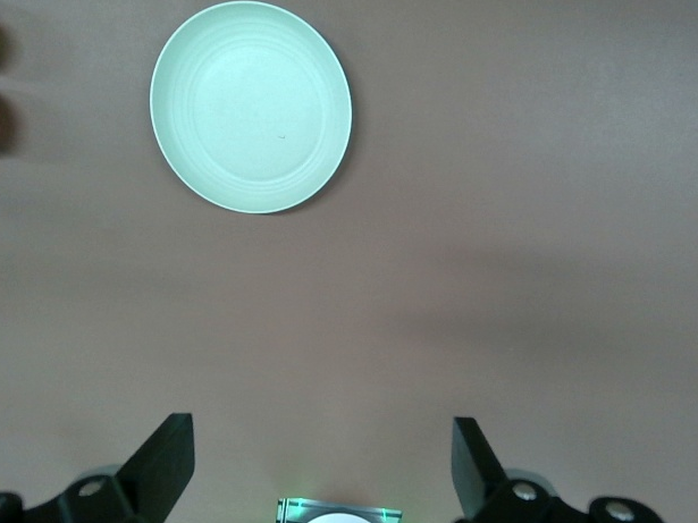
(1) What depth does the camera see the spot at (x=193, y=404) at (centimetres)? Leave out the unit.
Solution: 61.7
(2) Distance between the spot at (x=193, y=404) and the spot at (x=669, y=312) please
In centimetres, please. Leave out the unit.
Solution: 65.8
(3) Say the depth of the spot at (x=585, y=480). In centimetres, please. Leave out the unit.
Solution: 63.9
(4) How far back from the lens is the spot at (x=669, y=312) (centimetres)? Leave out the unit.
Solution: 56.8
